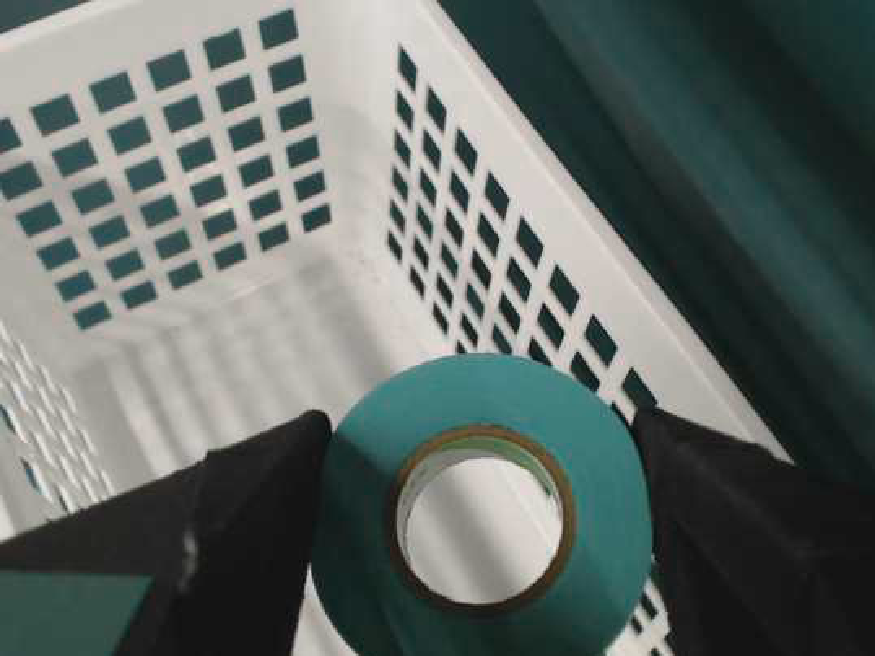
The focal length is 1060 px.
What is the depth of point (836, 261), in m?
0.330
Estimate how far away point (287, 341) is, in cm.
35.2
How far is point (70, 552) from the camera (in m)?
0.094
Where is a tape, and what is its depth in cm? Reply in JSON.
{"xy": [452, 411], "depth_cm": 14.8}
